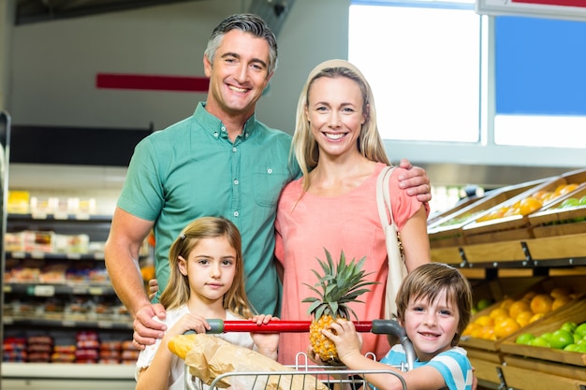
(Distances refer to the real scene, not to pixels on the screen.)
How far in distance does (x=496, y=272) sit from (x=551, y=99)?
5186 millimetres

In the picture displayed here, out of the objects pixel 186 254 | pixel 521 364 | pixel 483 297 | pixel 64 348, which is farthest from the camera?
pixel 64 348

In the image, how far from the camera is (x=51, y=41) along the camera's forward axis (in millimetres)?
9711

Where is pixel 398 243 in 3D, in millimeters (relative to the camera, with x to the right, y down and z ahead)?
(296, 137, 2281)

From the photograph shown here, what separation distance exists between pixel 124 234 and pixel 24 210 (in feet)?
20.1

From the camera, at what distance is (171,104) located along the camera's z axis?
9.64 m

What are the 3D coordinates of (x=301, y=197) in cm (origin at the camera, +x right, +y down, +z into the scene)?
(3, 1, 249)

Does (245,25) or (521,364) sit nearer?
(245,25)

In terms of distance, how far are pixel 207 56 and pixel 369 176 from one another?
64 cm

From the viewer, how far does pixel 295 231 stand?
2432 millimetres

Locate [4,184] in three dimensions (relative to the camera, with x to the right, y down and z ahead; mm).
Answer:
(-1849, -66, 5199)

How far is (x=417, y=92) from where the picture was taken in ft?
34.5

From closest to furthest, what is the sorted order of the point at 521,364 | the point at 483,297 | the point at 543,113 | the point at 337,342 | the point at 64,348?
the point at 337,342 < the point at 521,364 < the point at 483,297 < the point at 64,348 < the point at 543,113

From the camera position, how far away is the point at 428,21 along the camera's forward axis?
34.7 feet

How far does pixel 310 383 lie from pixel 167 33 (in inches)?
338

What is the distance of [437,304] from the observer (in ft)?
6.76

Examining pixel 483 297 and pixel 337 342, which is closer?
pixel 337 342

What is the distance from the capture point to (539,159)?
10.0 metres

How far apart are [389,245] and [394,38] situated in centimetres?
858

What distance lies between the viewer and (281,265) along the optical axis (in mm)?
2600

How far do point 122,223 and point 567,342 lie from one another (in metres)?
2.11

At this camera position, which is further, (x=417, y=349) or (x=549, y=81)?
(x=549, y=81)

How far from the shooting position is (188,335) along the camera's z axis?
1.80 meters
